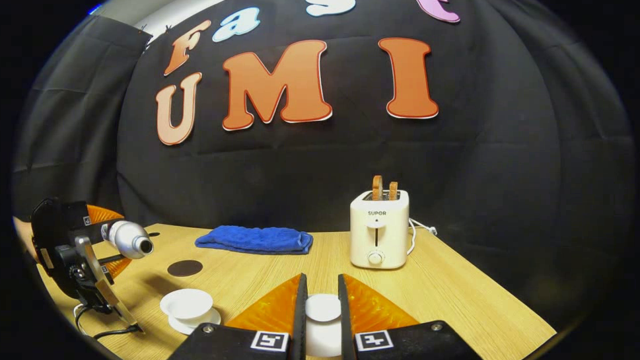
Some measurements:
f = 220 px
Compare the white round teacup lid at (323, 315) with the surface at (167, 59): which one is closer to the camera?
white round teacup lid at (323, 315)

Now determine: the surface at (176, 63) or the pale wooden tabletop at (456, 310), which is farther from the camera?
surface at (176, 63)

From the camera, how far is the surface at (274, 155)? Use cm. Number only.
64.5

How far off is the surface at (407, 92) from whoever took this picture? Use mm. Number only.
509

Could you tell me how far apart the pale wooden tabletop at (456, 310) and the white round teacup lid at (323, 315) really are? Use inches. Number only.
10.4

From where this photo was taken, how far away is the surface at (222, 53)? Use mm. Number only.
639

